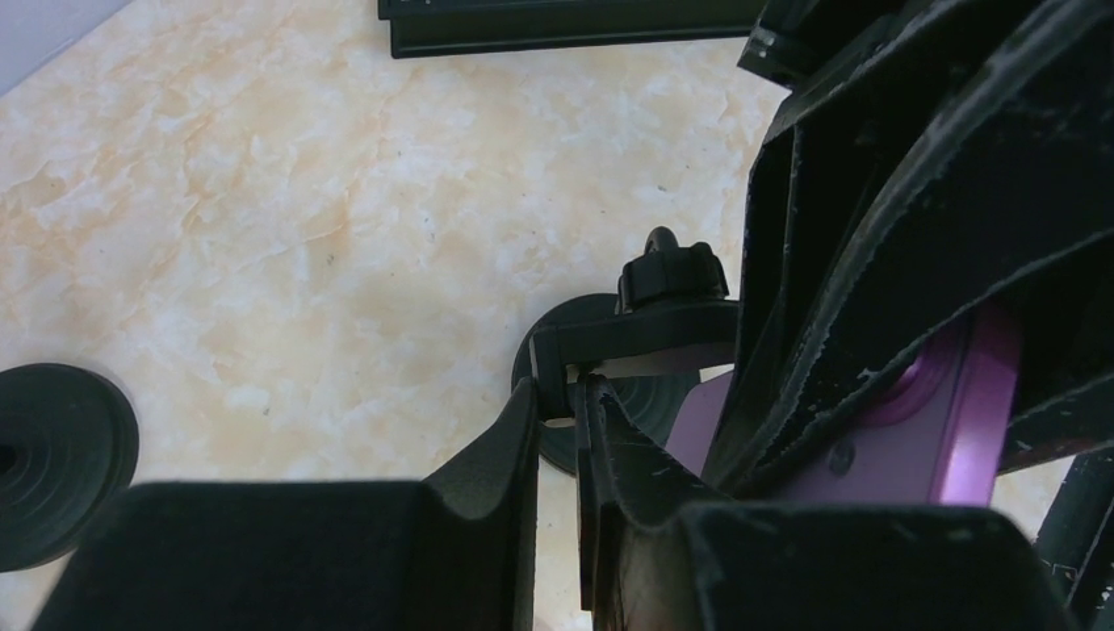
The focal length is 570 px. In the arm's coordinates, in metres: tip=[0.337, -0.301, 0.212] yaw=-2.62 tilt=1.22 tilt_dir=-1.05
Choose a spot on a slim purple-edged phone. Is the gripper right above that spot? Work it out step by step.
Slim purple-edged phone: at (914, 454)
Where the gripper would land: (566, 389)
Gap right in the picture ≈ 0.047 m
Gap up in the picture ≈ -0.025 m
Picture right, in the arm's axes = (cos(yaw), sin(yaw)) = (cos(-2.62), sin(-2.62)) = (-0.867, -0.498)
Picture up, in the arm's axes = (-sin(yaw), cos(yaw)) = (0.498, -0.867)
Move = gap right × picture right + gap up × picture up = 0.047 × (-0.867, -0.498) + (-0.025) × (0.498, -0.867) = (-0.053, -0.002) m
Goal = tip + move = (0.337, -0.301) + (-0.053, -0.002) = (0.284, -0.303) m
Length of the move = √((-0.053)² + (-0.002)²) = 0.053 m
Lined up (within 0.02 m)? 0.053 ≥ 0.02, so no
